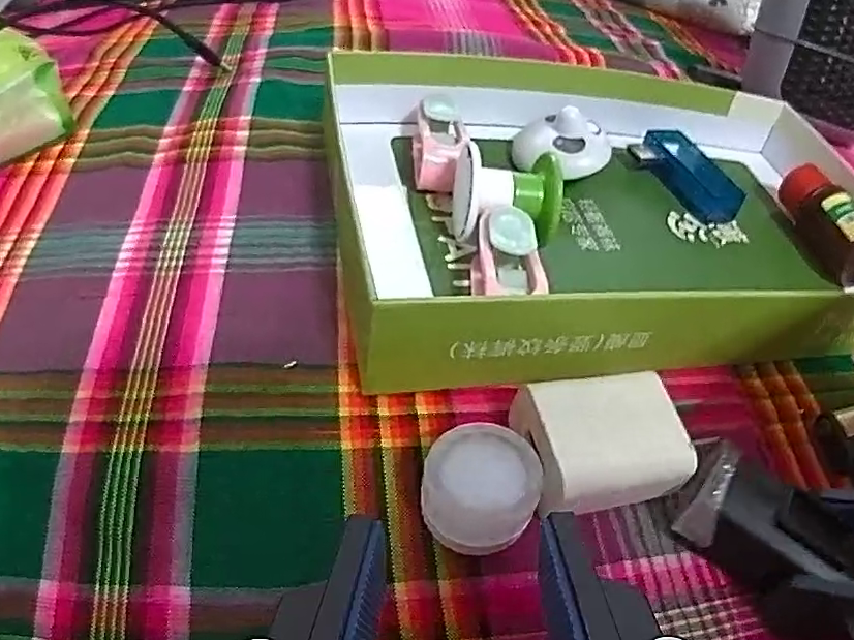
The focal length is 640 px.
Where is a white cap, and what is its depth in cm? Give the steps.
Location: (483, 475)
Endpoints: (473, 556), (489, 424)
Apparent span = √((489 − 473)² + (556 − 424)²) = 133 px
Actual span ≈ 3.0 cm
Depth = focal length × actual span ÷ apparent span = 640 × 3.0 ÷ 133 = 14.4 cm
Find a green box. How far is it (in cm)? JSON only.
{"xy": [419, 334], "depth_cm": 15.3}
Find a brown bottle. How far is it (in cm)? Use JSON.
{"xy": [845, 241], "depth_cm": 23.0}
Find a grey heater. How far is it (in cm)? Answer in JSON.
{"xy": [832, 40], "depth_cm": 29.9}
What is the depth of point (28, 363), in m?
0.16
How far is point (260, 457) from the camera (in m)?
0.15
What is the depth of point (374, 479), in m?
0.15
